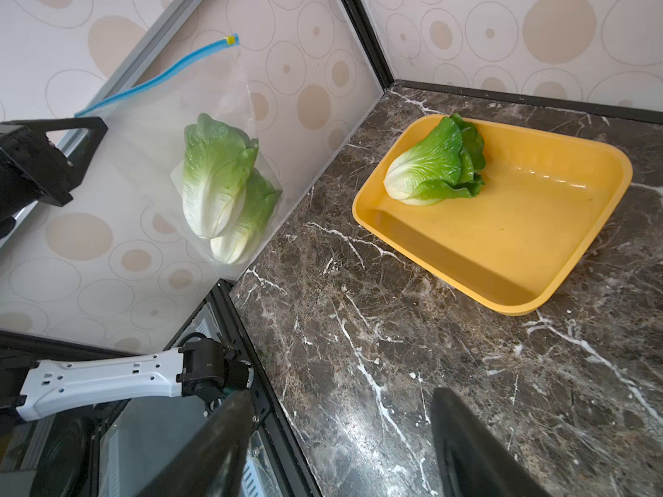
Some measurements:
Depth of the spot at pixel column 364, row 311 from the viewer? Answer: 20.3 in
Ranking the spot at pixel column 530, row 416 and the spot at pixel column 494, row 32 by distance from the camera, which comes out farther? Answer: the spot at pixel column 494, row 32
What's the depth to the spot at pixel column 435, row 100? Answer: 25.5 in
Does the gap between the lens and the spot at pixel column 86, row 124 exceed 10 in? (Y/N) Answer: Y
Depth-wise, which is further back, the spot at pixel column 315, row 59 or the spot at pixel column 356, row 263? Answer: the spot at pixel column 315, row 59
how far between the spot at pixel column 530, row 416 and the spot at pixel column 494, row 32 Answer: 23.1 in
